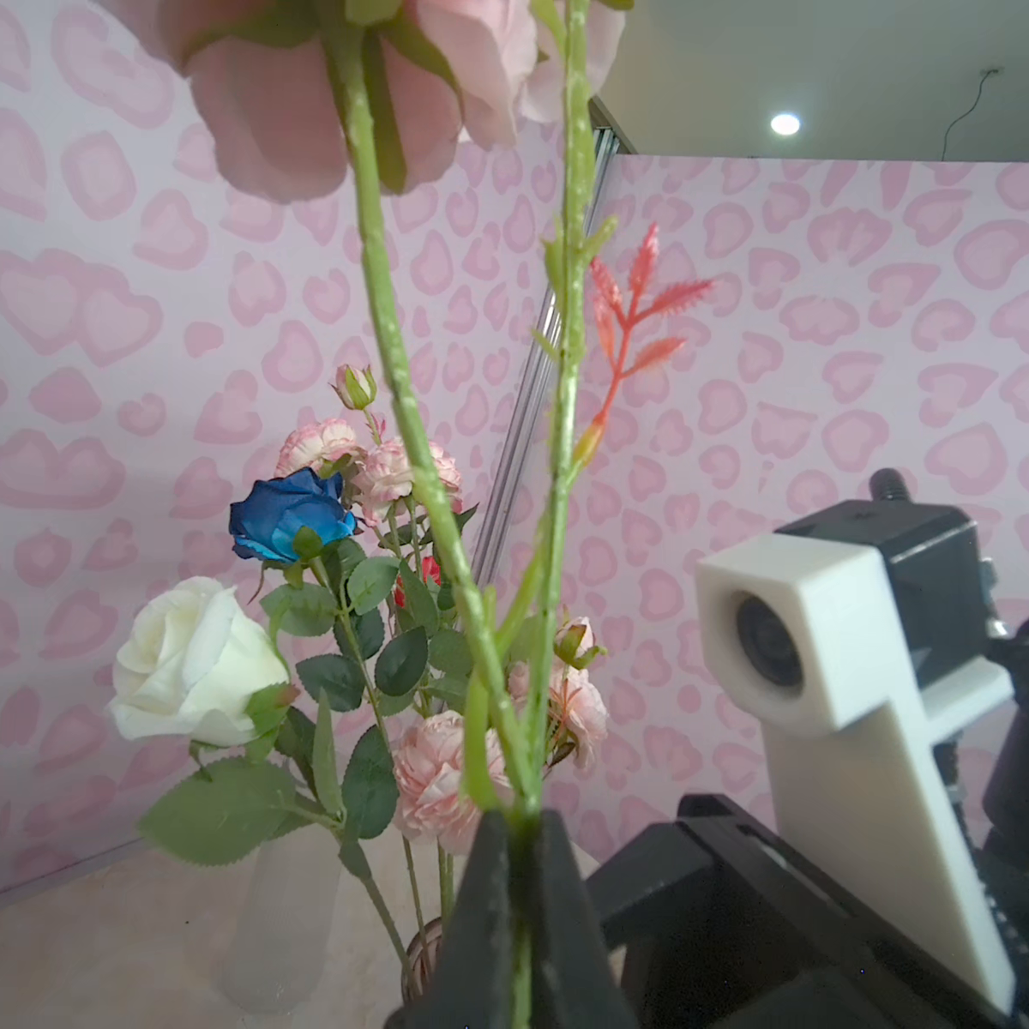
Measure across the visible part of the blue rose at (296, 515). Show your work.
Real span ~ 6.4 cm
Edges: (231, 534), (341, 503)
Span in pixels = sqrt((341 - 231)**2 + (534 - 503)**2) = 114 px
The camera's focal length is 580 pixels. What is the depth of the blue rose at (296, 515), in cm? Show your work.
Distance = focal length * real span / span in pixels = 580 * 6.4 / 114 = 32.6 cm
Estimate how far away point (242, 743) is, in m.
0.208
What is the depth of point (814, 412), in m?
0.737
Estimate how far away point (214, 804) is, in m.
0.212
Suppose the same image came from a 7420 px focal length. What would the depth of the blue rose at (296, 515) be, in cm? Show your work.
Distance = focal length * real span / span in pixels = 7420 * 6.4 / 114 = 416.6 cm
